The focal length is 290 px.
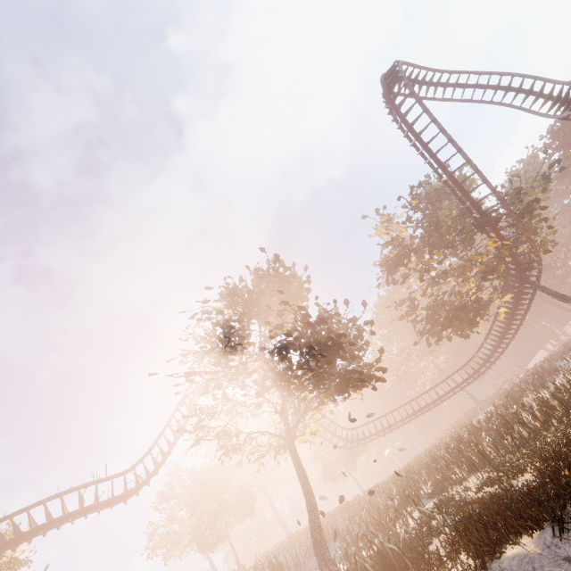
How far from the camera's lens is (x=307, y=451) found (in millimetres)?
69188

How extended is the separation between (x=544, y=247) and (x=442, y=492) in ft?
77.5

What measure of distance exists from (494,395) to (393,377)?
15255 millimetres

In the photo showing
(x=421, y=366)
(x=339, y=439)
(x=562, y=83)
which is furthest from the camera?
(x=421, y=366)

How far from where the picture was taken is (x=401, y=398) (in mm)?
79625

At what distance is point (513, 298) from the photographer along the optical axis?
2536 centimetres

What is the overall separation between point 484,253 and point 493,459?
45.2ft

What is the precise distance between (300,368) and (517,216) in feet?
61.6

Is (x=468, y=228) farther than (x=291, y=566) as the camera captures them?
Yes

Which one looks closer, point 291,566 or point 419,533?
point 419,533

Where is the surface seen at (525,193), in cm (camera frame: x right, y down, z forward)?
(1695, -651, 2012)

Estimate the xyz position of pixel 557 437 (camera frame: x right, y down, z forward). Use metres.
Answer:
(9.64, 5.40, 10.13)

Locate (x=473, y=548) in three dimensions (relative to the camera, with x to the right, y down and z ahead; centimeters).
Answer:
(400, 559, 607)

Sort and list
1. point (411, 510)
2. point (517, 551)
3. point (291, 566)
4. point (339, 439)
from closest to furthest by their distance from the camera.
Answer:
point (517, 551), point (411, 510), point (291, 566), point (339, 439)

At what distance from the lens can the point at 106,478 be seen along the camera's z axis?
64.6 feet

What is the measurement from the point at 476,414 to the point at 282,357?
158ft

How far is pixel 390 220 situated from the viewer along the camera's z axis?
31.2 meters

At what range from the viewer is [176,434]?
24.5m

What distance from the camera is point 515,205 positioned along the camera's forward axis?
72.3 feet

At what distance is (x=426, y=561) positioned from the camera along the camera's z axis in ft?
24.1

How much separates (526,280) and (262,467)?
148 feet

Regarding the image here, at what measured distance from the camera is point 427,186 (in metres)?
29.3

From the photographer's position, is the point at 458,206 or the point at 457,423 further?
the point at 457,423
